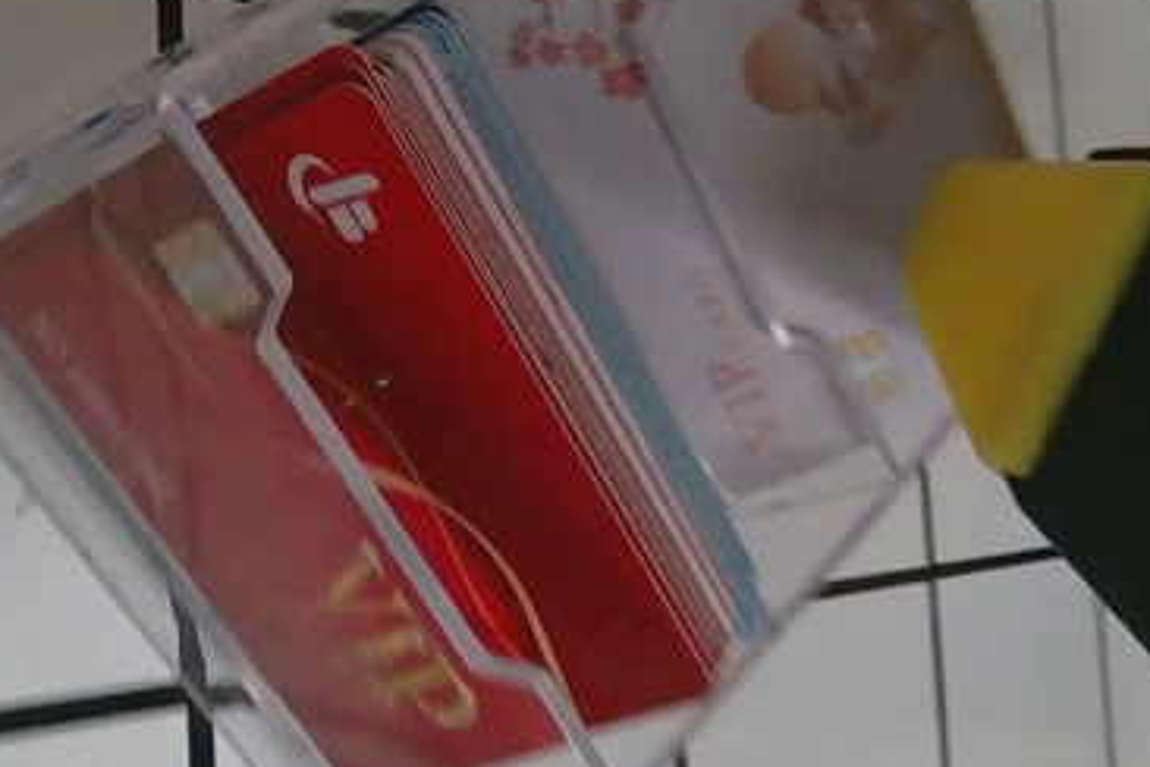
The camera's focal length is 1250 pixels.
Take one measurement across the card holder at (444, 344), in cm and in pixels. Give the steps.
Actual span: about 13.5 cm
Edge pixels: (112, 583), (1000, 93)
Apparent span = sqrt((1000 - 112)^2 + (583 - 93)^2) = 1014 px
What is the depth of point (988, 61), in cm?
16.7
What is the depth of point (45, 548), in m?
0.15
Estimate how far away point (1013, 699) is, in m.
0.33
